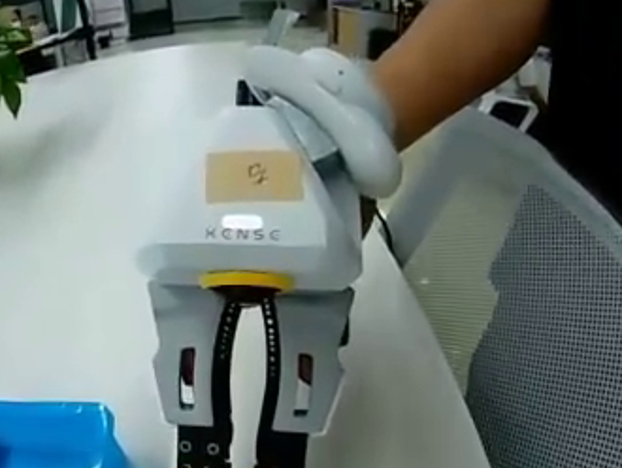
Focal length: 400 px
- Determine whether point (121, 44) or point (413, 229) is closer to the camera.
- Point (413, 229)
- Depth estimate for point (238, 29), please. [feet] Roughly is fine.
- Approx. 18 feet
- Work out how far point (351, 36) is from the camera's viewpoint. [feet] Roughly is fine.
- Approx. 16 feet
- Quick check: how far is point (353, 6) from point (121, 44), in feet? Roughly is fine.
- Approx. 11 feet
